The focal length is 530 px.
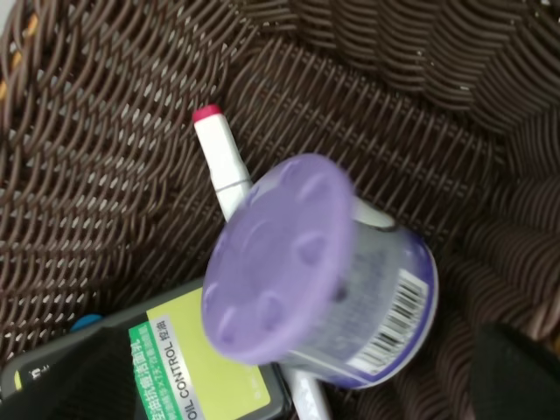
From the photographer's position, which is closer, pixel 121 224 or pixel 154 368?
pixel 154 368

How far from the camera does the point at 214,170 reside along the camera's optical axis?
219mm

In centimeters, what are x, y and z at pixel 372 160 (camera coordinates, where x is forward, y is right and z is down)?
(21.7, 3.6, -2.2)

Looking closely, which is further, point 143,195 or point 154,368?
point 143,195

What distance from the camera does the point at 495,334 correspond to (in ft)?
0.36

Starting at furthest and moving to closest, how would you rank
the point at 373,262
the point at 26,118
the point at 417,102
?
the point at 417,102 > the point at 26,118 > the point at 373,262

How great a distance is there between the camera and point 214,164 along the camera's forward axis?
0.718 feet

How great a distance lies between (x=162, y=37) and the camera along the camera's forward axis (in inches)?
7.65

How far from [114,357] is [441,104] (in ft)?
0.50

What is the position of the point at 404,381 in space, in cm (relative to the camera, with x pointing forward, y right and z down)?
(18.8, 4.2, 5.9)

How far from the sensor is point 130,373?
121mm

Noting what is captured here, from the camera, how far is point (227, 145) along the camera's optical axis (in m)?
0.22

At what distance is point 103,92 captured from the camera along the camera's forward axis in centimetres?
18.7

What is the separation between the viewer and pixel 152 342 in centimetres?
19.0

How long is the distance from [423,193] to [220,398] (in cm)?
11.0

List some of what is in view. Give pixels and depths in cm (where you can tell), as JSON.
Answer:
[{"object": "dark bottle", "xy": [188, 368], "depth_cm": 18.7}, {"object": "jar", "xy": [367, 306], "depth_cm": 14.0}, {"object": "purple lid", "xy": [276, 257]}, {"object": "white marker", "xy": [223, 171], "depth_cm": 21.8}]

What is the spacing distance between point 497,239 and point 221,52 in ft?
0.43

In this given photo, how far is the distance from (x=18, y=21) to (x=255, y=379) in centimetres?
13.5
